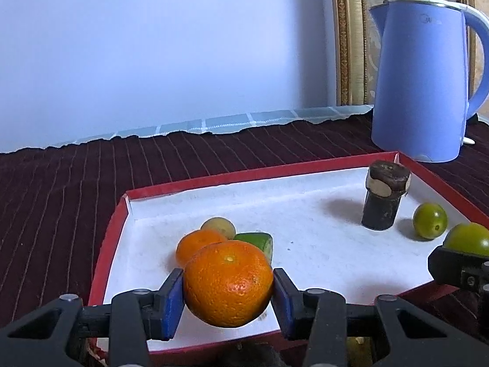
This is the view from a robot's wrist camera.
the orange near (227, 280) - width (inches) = 1.5
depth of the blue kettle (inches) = 14.9
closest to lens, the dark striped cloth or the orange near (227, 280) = orange
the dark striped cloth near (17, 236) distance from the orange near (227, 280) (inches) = 12.4
